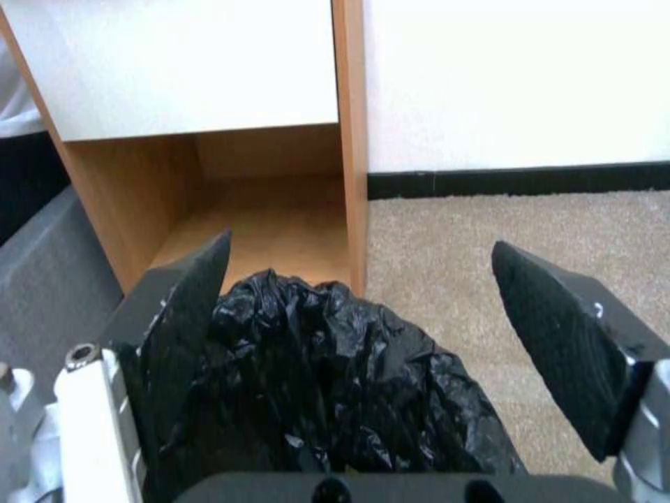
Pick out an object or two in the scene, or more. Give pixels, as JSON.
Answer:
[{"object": "black bag", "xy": [327, 390]}]

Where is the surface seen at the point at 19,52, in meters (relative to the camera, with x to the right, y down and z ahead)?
(-0.378, -0.176, 0.407)

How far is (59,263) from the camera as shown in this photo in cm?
52.7

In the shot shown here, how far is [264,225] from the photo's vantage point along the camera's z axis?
2.169ft

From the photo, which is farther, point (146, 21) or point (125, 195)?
point (125, 195)

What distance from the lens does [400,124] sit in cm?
72.6

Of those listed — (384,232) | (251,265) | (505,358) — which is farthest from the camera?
(384,232)

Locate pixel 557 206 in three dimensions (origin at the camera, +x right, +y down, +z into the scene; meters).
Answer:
(0.491, -0.069, 0.742)

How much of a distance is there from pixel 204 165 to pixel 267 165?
0.153 m

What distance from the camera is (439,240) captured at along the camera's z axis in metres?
0.712

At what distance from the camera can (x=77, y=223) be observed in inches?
22.21

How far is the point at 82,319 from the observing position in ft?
1.842

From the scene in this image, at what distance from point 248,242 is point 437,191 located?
0.439 metres

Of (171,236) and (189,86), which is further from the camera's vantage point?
(171,236)

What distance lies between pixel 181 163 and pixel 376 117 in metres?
0.417

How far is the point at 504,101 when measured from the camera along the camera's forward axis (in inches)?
26.65

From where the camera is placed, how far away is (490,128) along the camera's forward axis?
0.707 m

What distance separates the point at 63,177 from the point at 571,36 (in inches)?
35.68
